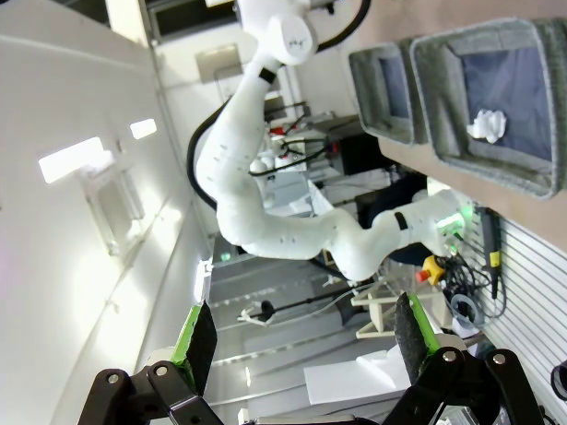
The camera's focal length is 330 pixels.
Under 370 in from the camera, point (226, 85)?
yes
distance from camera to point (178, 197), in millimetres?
It's 4952 mm away.
